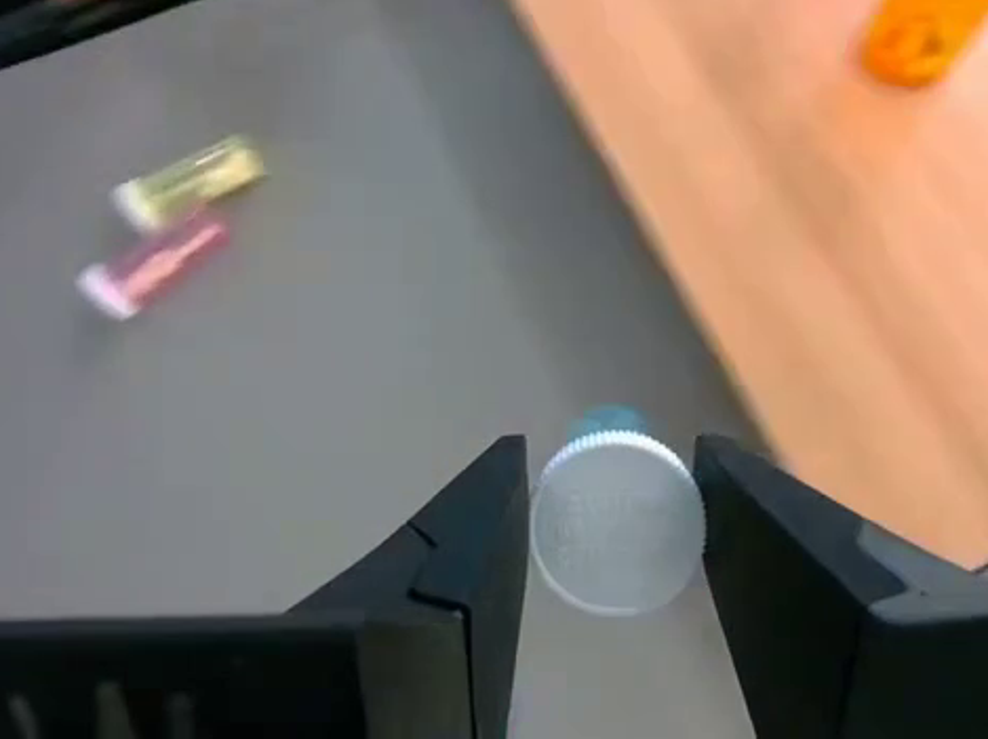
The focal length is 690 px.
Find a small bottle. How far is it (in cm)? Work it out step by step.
Location: (167, 194)
Edges: (123, 215), (258, 157)
Size in the image = sqrt((258 - 123)**2 + (215 - 157)**2) = 147 px
Actual size ~ 6.7 cm
Depth = focal length * actual size / size in the image = 690 * 6.7 / 147 = 31.4 cm
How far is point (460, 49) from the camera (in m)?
0.355
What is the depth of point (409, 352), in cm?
31.4
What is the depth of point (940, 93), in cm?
28.1
